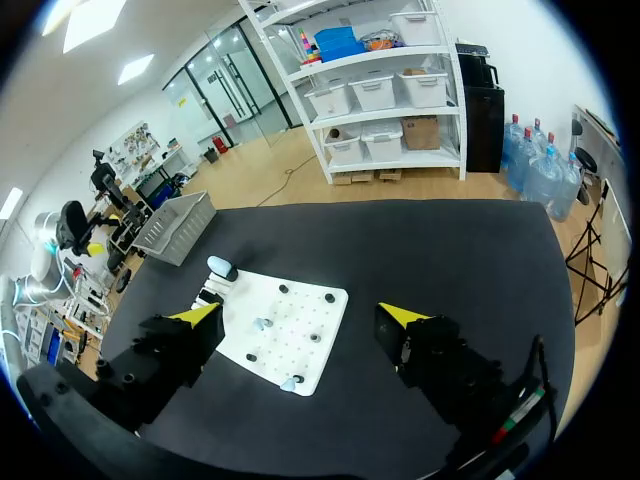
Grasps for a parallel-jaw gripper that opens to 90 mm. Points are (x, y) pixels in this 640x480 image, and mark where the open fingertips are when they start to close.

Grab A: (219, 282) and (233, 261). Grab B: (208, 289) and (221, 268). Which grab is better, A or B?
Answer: A

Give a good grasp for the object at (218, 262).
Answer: [[219, 282], [230, 261]]

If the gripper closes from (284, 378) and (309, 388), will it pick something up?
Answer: Yes

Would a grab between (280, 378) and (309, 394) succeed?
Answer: Yes

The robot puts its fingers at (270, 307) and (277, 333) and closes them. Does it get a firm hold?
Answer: No

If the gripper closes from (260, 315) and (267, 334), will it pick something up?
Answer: Yes

